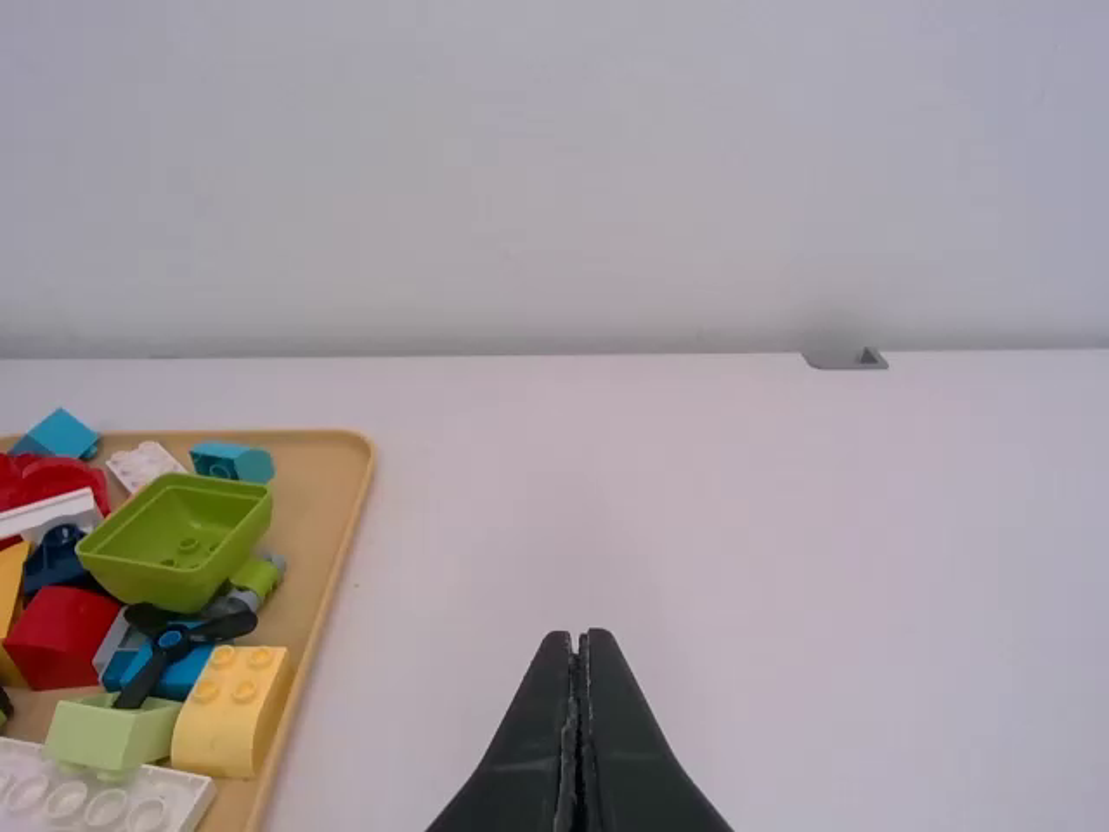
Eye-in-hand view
the blue block at pixel <193, 673> depth estimate	28.1cm.
range the blue block at pixel <193, 673> to the red block at pixel <61, 638>	6.2cm.
the white plate camera distance	24.0cm.
the red block at pixel <61, 638> or the green tub in front	The red block.
